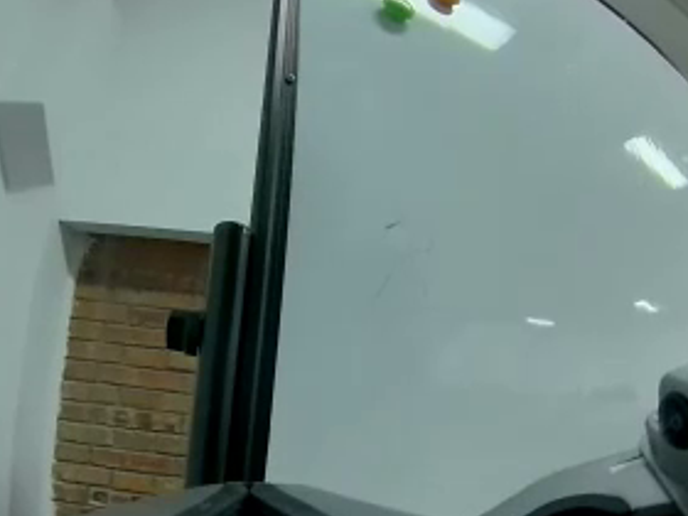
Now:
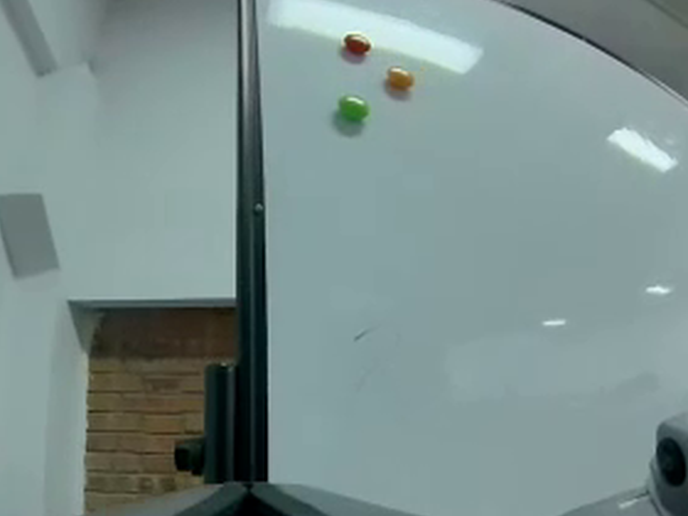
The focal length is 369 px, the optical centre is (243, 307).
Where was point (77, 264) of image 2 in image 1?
[73, 182]
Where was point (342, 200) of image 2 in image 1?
[383, 90]
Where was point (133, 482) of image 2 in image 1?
[109, 414]
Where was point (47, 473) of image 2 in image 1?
[22, 397]
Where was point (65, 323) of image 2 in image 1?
[54, 244]
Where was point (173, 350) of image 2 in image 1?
[164, 284]
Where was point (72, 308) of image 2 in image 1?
[63, 229]
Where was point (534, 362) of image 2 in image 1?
[566, 298]
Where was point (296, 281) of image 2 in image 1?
[327, 158]
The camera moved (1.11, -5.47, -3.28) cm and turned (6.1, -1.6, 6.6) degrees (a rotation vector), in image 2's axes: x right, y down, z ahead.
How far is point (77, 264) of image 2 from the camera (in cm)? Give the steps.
Match in image 1: (73, 182)
Lens distortion: too large to triangulate
Depth by eye: about 99.0 cm
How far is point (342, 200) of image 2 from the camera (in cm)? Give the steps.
Match in image 1: (383, 90)
Lens distortion: too large to triangulate
Depth by eye: about 27.2 cm
